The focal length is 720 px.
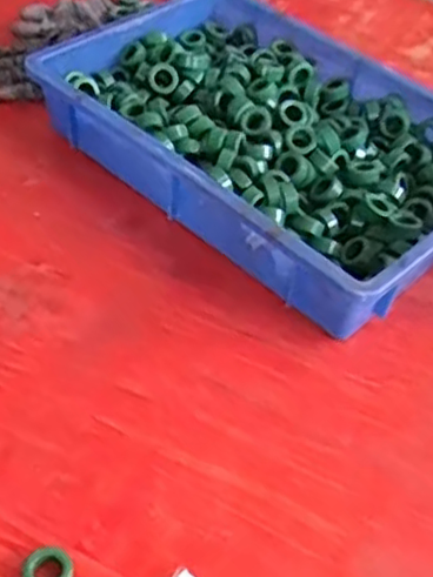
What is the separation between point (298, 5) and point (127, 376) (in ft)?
2.295

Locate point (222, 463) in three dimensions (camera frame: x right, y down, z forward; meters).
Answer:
(0.005, 0.129, 0.525)

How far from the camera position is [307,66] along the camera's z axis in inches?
31.29

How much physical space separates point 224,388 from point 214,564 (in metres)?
0.148

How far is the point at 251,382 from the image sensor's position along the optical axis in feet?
1.908

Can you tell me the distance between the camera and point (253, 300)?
64.1 centimetres

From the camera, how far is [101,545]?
47.4 cm

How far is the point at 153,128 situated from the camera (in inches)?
27.22

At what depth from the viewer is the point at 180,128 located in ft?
2.271

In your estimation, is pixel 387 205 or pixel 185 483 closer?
pixel 185 483

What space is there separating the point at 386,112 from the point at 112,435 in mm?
454

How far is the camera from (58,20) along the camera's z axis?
901 mm

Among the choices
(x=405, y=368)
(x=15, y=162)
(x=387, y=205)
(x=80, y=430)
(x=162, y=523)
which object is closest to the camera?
(x=162, y=523)

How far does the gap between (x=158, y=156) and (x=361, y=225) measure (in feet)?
0.635

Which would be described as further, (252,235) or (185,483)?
(252,235)

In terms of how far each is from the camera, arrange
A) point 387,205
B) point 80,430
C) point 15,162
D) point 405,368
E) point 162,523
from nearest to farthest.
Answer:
point 162,523
point 80,430
point 405,368
point 387,205
point 15,162

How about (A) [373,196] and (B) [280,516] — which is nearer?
(B) [280,516]

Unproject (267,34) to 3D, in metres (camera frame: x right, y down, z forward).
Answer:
(0.058, -0.288, 0.846)

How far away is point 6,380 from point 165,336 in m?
0.133

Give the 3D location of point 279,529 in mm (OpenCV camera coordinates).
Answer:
(44, 168, 493)

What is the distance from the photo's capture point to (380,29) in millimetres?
1001

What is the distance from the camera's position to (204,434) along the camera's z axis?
0.541 meters

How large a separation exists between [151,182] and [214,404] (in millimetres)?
229
